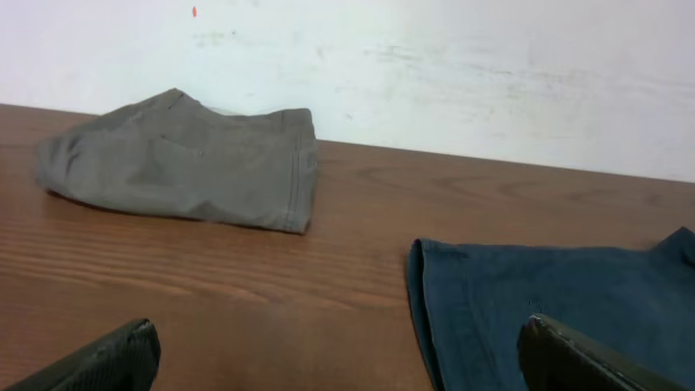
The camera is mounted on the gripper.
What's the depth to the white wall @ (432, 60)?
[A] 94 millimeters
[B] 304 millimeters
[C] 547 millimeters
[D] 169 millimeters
[C] 547 millimeters
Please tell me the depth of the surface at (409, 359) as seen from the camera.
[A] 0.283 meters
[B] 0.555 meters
[A] 0.283 meters
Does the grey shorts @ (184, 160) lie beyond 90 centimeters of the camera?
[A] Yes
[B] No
[B] No
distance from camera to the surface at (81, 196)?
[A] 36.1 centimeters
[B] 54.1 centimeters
[A] 36.1 centimeters
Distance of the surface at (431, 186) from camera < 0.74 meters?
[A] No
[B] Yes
[B] Yes
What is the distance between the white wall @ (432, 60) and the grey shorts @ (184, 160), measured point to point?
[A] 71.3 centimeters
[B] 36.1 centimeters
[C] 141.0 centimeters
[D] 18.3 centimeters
[B] 36.1 centimeters
